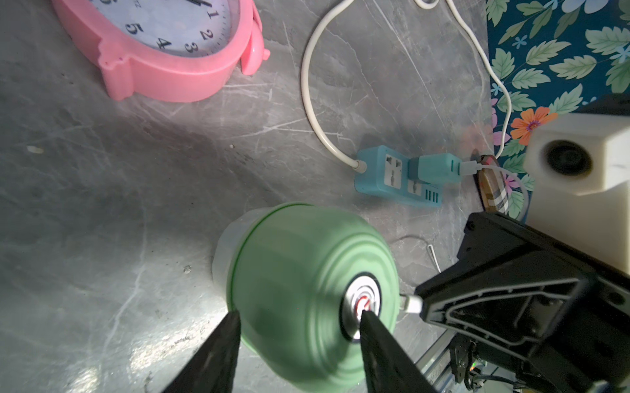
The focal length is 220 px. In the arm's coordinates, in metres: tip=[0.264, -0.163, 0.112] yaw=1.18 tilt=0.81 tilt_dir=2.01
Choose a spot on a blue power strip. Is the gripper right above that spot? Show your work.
Blue power strip: pixel (386, 182)
Going straight down, the gripper lands at: (304, 321)
Gap right in the picture ≈ 0.162 m
Gap up in the picture ≈ 0.082 m
Picture right, in the arm's axes = (cos(yaw), sin(yaw)) = (cos(1.18), sin(1.18)) = (0.381, 0.925)
Picture up, in the arm's axes = (-sin(yaw), cos(yaw)) = (-0.925, 0.381)
Move = gap right × picture right + gap up × picture up = 0.162 × (0.381, 0.925) + 0.082 × (-0.925, 0.381) = (-0.014, 0.181) m
Target = tip + move = (0.264, -0.163) + (-0.014, 0.181) = (0.250, 0.018) m
Length of the move = √((-0.014)² + 0.181²) = 0.182 m
Lined up (within 0.02 m)? 0.182 ≥ 0.02, so no
